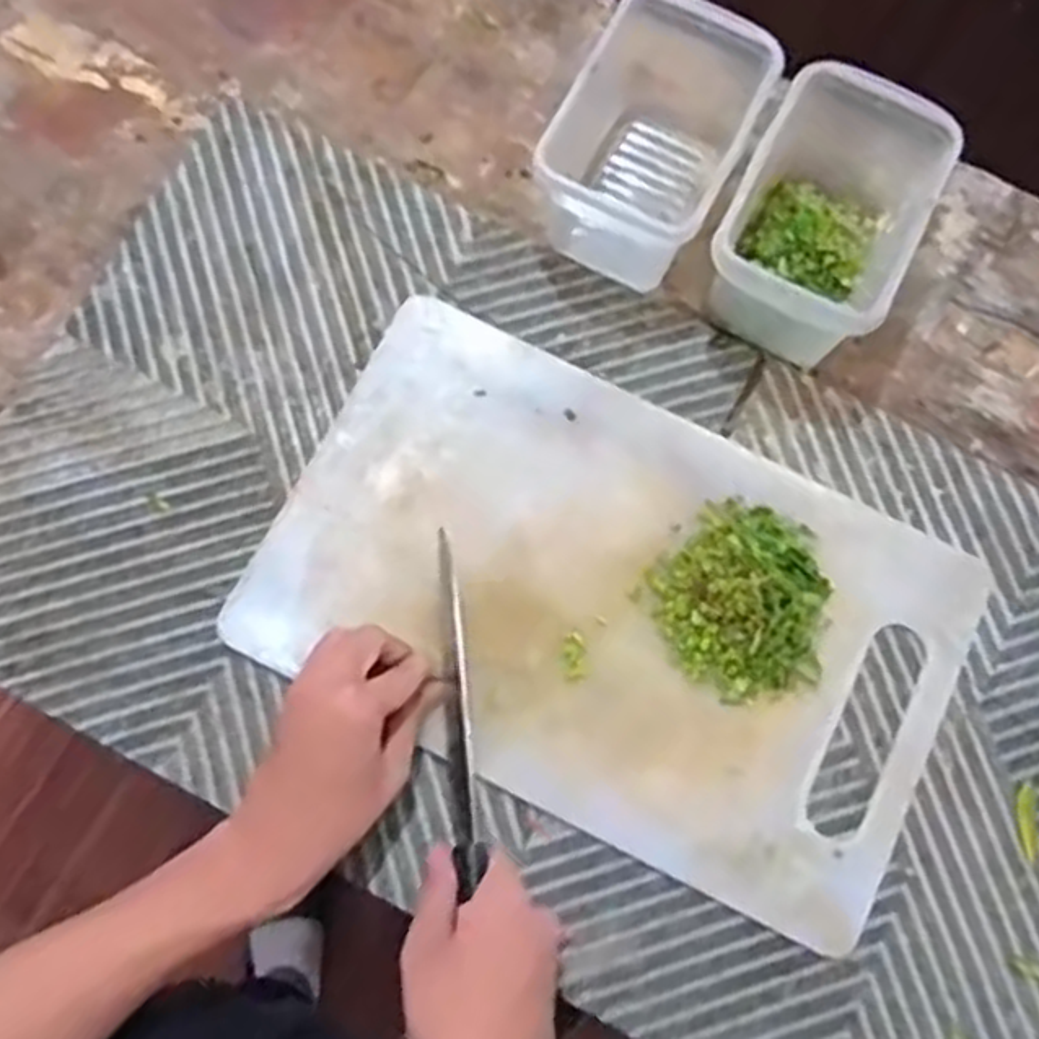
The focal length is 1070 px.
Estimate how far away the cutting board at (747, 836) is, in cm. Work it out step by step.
Opposite edges: (308, 462), (925, 768)
Actual size ~ 40.3 cm
Size in pixels = sqrt((925 - 308)**2 + (768 - 462)**2) = 689 px
Distance from the camera = focal length * actual size / size in pixels = 1070 * 40.3 / 689 = 62.6 cm
